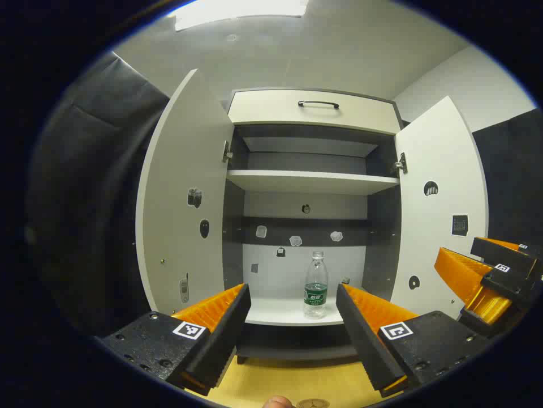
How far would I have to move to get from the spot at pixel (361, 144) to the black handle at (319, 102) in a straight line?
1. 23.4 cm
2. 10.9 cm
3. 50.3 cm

1

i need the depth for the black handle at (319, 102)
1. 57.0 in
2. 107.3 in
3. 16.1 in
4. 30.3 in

3

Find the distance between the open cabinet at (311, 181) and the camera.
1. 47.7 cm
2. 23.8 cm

1

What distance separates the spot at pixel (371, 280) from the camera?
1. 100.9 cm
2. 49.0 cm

2

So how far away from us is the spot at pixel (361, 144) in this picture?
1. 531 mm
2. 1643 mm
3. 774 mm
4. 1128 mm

1

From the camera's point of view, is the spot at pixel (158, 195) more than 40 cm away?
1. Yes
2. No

2

